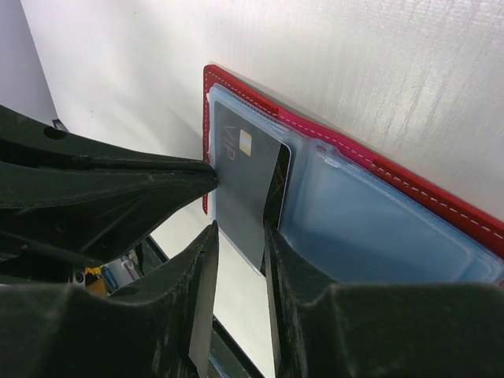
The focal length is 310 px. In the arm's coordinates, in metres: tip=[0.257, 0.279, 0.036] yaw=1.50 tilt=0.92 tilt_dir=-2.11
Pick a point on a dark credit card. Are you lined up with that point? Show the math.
Dark credit card: pixel (253, 161)
Where the gripper would land if lowered vertically: (263, 220)
Gap right in the image ≈ -0.007 m
Gap up in the image ≈ 0.030 m
Image right, in the arm's axes = (cos(yaw), sin(yaw)) = (cos(1.50), sin(1.50)) = (0.071, 0.997)
Image up, in the arm's axes = (-sin(yaw), cos(yaw)) = (-0.997, 0.071)
Move = gap right × image right + gap up × image up = -0.007 × (0.071, 0.997) + 0.030 × (-0.997, 0.071) = (-0.030, -0.005) m
New position = tip + move = (0.257, 0.279) + (-0.030, -0.005) = (0.227, 0.274) m
Length of the move = √((-0.030)² + (-0.005)²) = 0.030 m
Lined up (within 0.02 m)? 0.030 ≥ 0.02, so no
